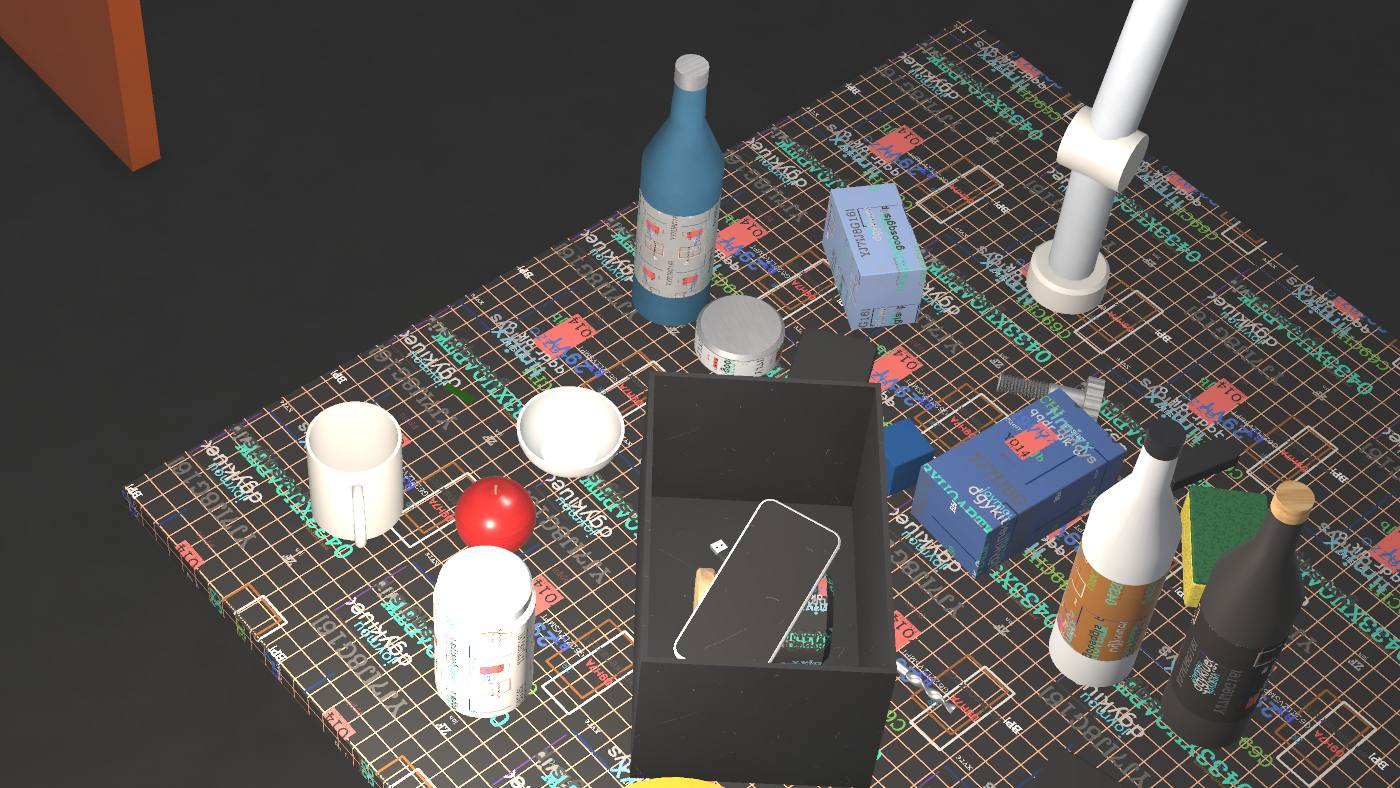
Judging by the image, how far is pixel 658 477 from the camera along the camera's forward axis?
2.161 metres

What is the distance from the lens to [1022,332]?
235.2cm

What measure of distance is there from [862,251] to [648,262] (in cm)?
20.7

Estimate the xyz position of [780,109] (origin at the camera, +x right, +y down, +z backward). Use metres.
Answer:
(0.116, -0.410, -3.459)

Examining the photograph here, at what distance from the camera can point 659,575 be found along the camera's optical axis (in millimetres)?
2125

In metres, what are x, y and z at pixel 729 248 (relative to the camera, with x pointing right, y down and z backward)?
(0.029, -0.145, -2.397)

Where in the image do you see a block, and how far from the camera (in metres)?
[1203,462], 2.241 metres

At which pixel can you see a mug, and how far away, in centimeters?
(355, 449), 215.8 centimeters

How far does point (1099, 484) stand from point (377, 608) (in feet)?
2.163

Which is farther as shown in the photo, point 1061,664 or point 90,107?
point 90,107

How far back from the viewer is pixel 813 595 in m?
2.022

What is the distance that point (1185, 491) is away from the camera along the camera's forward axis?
7.336 feet

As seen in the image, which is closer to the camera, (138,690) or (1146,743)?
(1146,743)

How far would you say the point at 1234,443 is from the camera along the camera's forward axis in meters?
2.279

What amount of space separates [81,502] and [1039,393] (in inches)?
49.46

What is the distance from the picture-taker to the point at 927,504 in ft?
7.096

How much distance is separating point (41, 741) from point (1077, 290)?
125.8cm

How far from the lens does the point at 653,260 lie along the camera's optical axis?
2.263 metres

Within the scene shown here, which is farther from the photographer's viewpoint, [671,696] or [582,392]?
[582,392]
